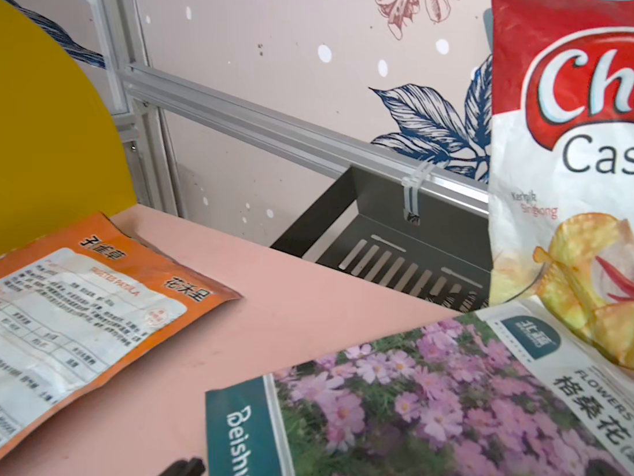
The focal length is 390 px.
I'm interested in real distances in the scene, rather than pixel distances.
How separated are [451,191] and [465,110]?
85 mm

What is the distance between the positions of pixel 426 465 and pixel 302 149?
1.041 ft

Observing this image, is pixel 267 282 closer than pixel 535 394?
No

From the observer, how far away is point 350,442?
135 mm

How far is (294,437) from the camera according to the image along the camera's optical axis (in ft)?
0.462

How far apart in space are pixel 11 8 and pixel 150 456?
0.656 feet

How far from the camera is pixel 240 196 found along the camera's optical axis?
59.3 cm

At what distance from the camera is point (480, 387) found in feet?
0.479

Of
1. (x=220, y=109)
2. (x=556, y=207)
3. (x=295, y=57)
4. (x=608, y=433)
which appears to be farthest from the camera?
(x=220, y=109)

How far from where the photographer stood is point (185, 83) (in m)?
0.525

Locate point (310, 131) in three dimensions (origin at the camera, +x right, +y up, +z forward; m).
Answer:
(-0.003, 0.098, 0.398)

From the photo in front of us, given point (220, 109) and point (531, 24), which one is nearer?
point (531, 24)

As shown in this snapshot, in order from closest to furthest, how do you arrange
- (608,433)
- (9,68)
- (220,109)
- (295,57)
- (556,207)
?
(608,433) < (556,207) < (9,68) < (295,57) < (220,109)

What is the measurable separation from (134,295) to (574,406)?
202 mm

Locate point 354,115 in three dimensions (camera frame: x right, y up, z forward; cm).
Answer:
(4.2, 11.9, 41.1)

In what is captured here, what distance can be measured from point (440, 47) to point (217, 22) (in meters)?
0.278

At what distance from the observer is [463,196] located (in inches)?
11.32

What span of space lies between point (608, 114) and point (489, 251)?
132 millimetres

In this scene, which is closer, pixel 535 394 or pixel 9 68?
pixel 535 394

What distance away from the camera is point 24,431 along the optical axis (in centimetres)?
14.8

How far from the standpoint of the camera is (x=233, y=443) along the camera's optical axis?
0.143 meters

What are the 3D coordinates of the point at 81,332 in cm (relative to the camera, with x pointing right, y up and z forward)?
(-9.8, -3.8, 18.6)

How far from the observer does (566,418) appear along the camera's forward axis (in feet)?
0.431
